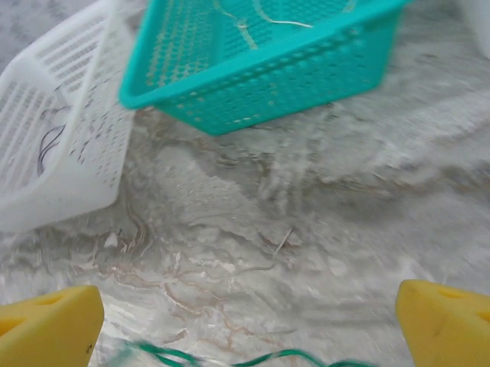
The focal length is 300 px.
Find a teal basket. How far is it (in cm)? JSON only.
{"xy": [225, 65], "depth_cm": 22.0}
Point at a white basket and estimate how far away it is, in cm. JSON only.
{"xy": [60, 172], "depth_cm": 27.4}
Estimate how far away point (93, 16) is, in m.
0.46
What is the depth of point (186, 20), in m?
0.39
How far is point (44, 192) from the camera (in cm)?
27.5
